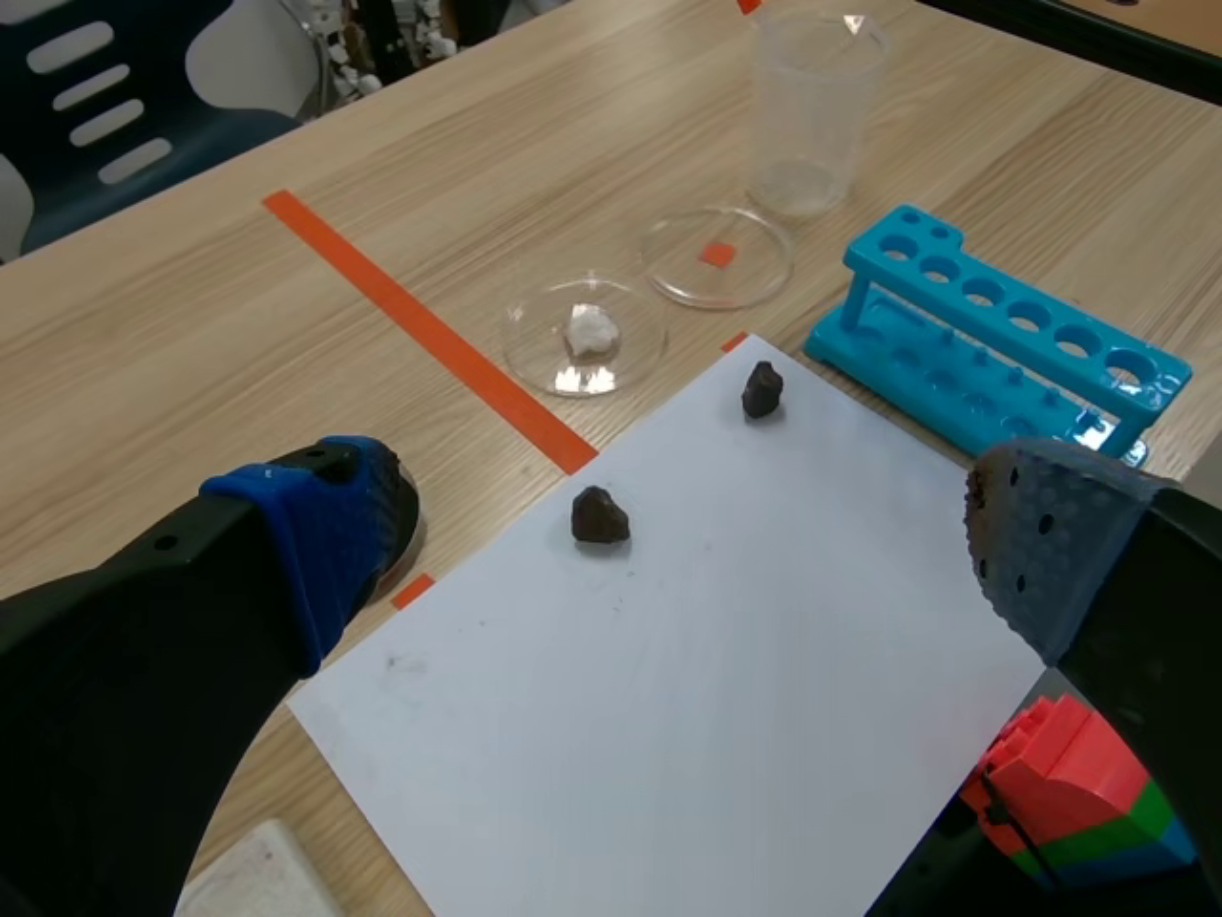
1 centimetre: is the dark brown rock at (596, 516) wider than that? yes
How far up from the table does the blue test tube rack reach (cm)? about 7.7 centimetres
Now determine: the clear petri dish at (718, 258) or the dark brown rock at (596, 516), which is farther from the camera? the clear petri dish
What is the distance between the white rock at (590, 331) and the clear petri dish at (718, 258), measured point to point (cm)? about 10.6 centimetres
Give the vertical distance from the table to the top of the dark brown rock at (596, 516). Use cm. about 2.2 centimetres
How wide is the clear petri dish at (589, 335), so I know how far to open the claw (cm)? about 9.3 centimetres
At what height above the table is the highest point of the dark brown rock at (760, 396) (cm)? about 2.3 centimetres
